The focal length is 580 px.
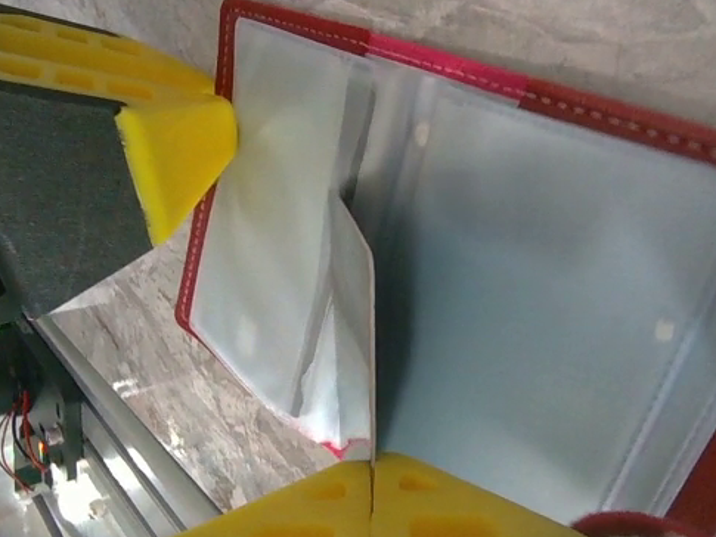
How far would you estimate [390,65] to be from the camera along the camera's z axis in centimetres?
12.2

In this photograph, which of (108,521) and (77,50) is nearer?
(77,50)

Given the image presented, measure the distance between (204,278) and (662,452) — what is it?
140 millimetres

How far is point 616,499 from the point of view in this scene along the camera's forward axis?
0.321 ft

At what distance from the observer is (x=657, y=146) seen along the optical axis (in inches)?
3.40

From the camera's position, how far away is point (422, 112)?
4.61 inches

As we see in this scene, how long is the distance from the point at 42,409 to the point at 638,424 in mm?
382

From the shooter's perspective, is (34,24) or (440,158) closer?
(440,158)

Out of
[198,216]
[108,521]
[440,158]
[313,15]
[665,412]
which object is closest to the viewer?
[665,412]

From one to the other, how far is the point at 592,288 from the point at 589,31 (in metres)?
0.042

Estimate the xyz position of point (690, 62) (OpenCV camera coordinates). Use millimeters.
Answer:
(49, -30, 83)

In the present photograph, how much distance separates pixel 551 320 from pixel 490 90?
44 mm

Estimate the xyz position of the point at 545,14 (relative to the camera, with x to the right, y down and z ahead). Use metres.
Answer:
(0.032, -0.044, 0.097)

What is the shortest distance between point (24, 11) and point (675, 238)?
0.572 ft

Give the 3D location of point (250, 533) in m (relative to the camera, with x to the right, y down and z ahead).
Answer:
(-0.013, 0.032, 0.070)

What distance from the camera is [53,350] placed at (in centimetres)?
36.7

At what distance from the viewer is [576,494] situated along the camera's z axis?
4.06 inches

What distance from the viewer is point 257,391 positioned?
0.171 metres

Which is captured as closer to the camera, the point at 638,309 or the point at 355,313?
the point at 638,309

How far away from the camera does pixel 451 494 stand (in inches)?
3.00

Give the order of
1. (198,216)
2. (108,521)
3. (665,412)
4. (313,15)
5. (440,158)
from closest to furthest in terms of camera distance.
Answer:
(665,412), (440,158), (313,15), (198,216), (108,521)

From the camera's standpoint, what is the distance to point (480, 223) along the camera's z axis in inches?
4.33

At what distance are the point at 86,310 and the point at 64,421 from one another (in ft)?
0.278
